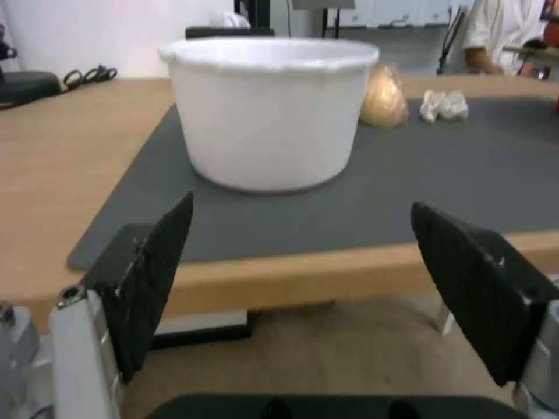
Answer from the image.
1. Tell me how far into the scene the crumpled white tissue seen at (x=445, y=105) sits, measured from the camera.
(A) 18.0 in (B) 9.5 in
A
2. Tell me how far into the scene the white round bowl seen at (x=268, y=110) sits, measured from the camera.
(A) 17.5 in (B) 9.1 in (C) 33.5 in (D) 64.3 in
B
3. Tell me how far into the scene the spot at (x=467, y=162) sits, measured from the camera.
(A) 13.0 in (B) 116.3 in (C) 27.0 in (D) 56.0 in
A
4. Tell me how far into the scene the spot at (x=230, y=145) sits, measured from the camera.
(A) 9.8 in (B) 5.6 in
A
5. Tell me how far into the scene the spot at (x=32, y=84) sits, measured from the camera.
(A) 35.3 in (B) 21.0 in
B
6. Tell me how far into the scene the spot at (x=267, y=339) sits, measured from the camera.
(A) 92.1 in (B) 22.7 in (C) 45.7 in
C
